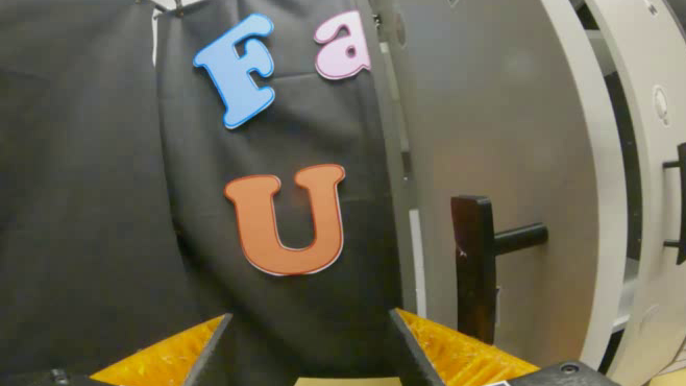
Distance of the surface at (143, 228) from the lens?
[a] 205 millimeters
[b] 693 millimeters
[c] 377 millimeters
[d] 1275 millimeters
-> [b]
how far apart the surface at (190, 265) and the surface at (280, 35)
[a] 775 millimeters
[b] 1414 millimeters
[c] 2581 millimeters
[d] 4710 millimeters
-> [a]
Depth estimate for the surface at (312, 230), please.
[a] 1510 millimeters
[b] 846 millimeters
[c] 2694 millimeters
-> [b]
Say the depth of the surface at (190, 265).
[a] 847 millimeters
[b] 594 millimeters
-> [a]
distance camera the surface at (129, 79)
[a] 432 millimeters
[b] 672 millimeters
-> [b]
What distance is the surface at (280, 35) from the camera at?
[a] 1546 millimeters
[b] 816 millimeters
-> [b]
